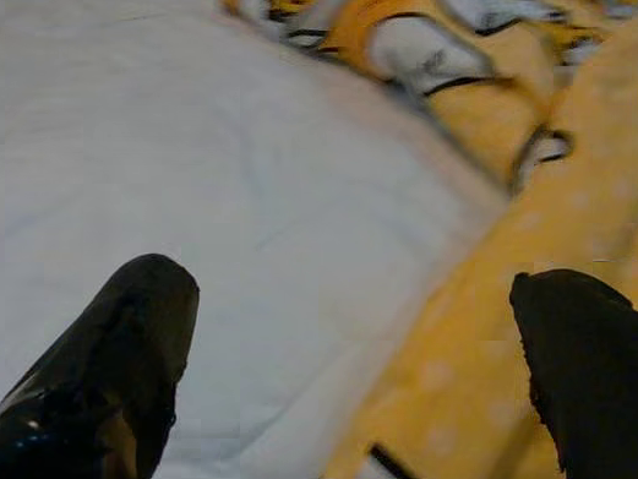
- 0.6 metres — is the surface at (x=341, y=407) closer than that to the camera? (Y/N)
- Y
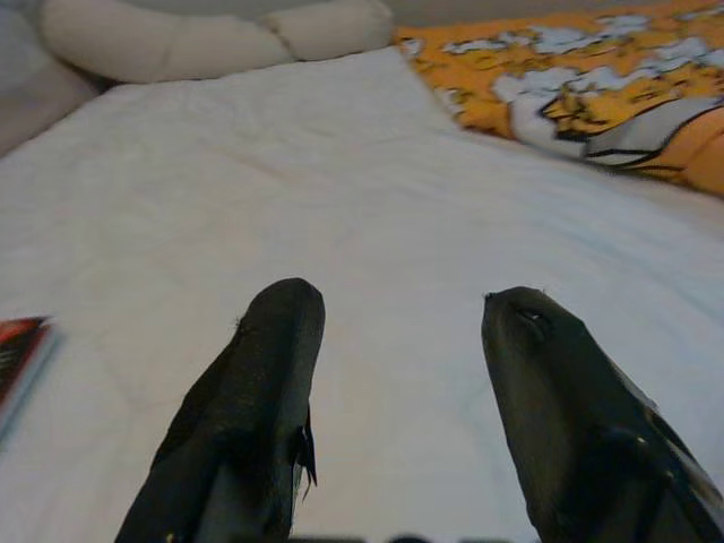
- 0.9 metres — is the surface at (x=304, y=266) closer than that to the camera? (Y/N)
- Y
